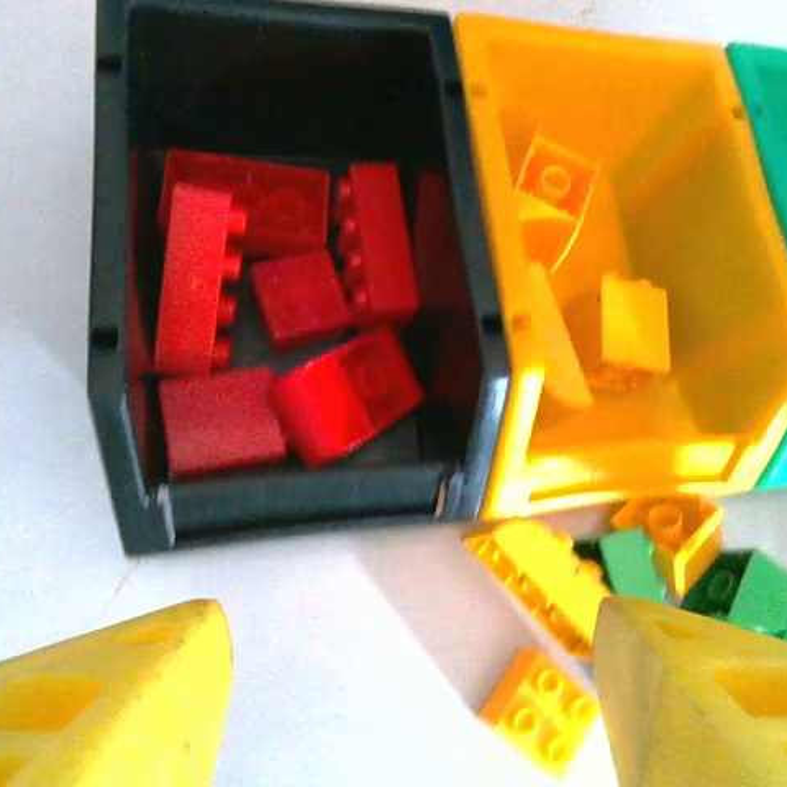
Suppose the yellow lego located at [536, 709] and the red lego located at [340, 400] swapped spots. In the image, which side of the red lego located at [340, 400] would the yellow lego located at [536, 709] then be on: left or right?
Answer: left
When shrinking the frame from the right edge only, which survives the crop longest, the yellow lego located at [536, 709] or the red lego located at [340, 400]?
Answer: the red lego
